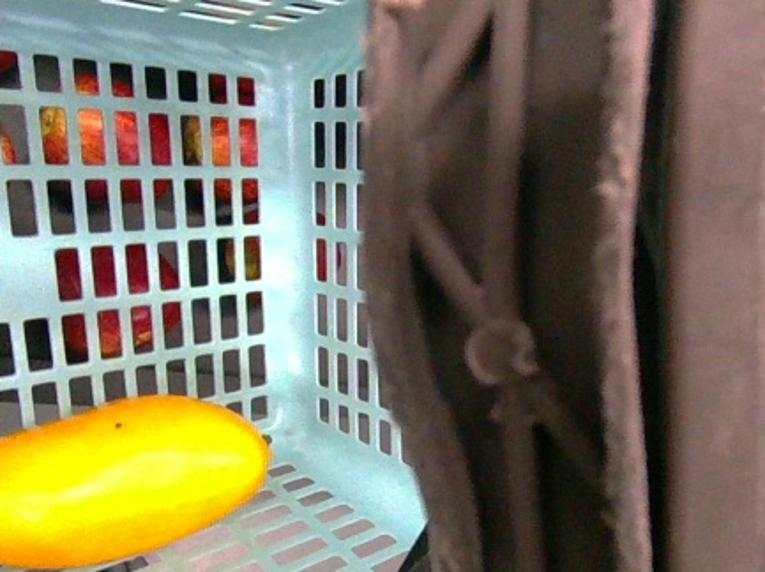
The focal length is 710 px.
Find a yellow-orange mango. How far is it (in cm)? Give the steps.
Position in the image: (98, 482)
Opposite edges: (80, 413), (125, 558)
Size in pixels = sqrt((125 - 80)^2 + (558 - 413)^2) = 152 px
Actual size ≈ 5.7 cm
Distance from the camera = focal length * actual size / size in pixels = 710 * 5.7 / 152 = 26.6 cm
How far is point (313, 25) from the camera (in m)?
0.287
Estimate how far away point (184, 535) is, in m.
0.276
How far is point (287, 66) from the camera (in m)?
0.311
